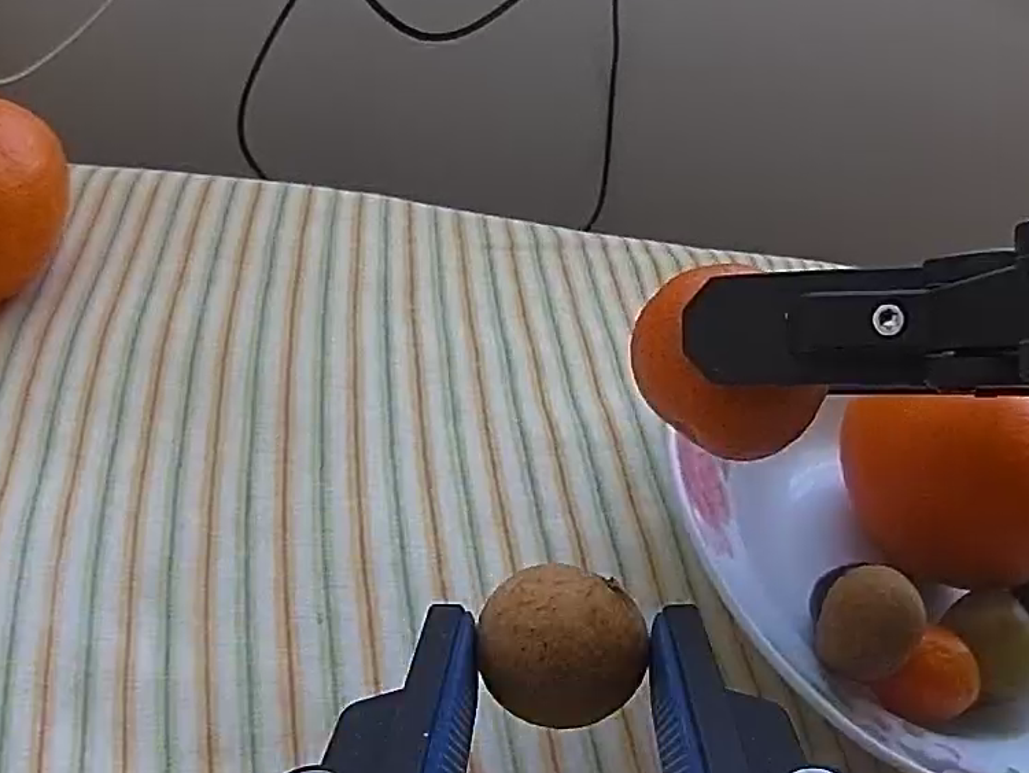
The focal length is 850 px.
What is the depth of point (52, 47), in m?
0.376
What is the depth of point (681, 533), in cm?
22.6
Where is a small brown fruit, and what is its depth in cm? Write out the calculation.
Position in the image: (561, 650)
Edge pixels: (562, 564), (562, 728)
Size in pixels = 728 - 564 = 164 px
True size ~ 2.3 cm
Depth = focal length * true size / size in pixels = 850 * 2.3 / 164 = 11.9 cm
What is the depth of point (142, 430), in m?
0.197
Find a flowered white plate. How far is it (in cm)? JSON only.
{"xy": [767, 526], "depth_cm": 22.3}
